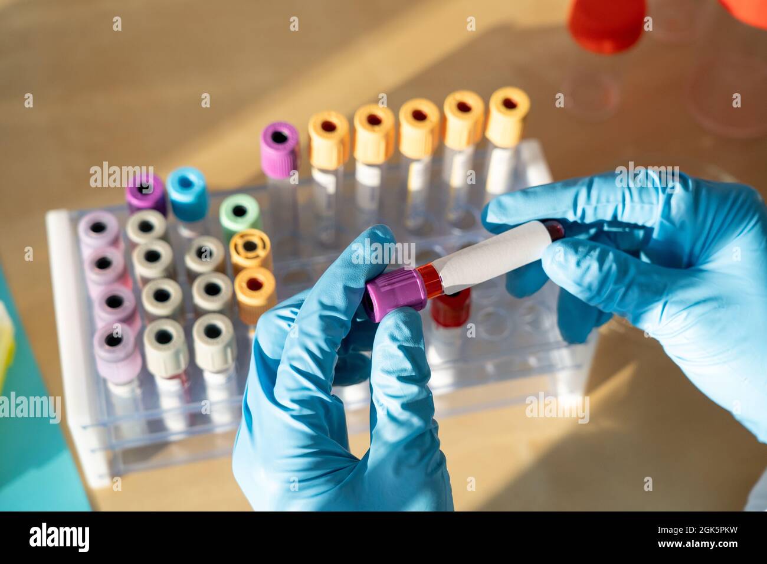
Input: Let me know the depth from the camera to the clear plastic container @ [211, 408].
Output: Approximately 0.474 meters.
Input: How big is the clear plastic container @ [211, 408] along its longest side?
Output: That's around 0.180 meters.
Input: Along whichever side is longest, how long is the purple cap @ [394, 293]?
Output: I'd guess 0.020 meters.
